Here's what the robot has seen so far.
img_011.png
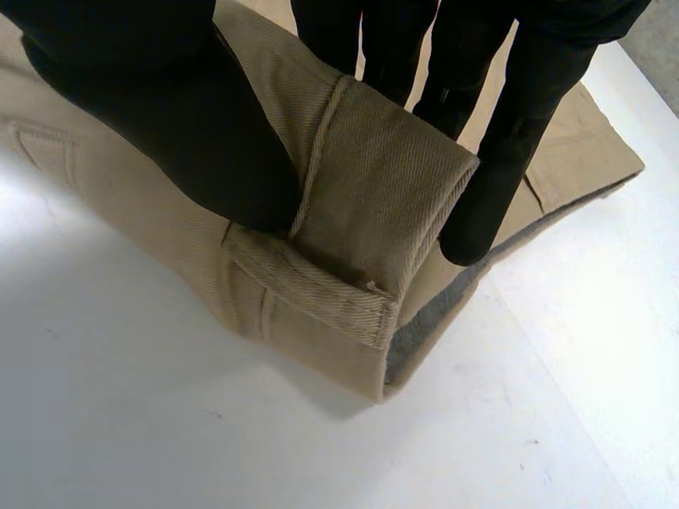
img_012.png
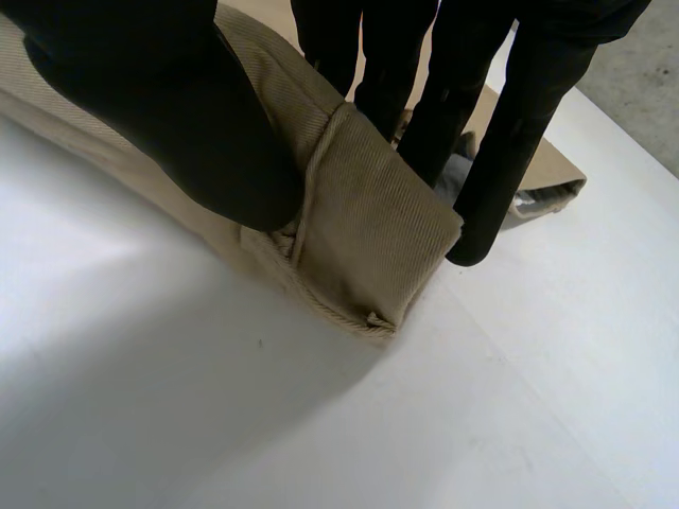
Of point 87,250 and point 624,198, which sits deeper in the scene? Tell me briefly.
point 624,198
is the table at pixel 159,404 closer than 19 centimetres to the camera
yes
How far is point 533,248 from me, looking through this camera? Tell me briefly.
27.1 centimetres.
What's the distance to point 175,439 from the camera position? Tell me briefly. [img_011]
11.1 centimetres from the camera.
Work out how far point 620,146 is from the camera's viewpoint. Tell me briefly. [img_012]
I'd estimate 52.3 centimetres.
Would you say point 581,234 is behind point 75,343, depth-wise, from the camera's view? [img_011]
yes
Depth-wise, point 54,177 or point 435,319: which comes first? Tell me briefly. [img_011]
Point 54,177, I think.
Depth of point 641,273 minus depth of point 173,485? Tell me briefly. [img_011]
Around 17.7 centimetres deeper.
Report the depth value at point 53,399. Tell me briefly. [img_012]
About 11.3 centimetres.
